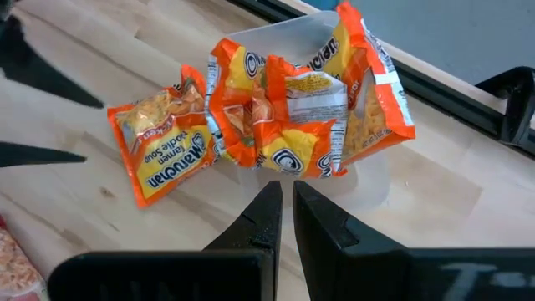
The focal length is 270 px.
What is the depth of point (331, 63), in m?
0.222
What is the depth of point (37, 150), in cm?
19.1
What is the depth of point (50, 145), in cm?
33.6
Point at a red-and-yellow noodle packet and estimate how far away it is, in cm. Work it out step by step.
Position in the image: (159, 124)
Opposite edges: (146, 99), (190, 175)
Span in pixels = √((190 - 146)² + (175 - 99)²) = 88 px
Physical span ≈ 9.8 cm
Distance = focal length · physical span / span in pixels = 270 · 9.8 / 88 = 30.1 cm
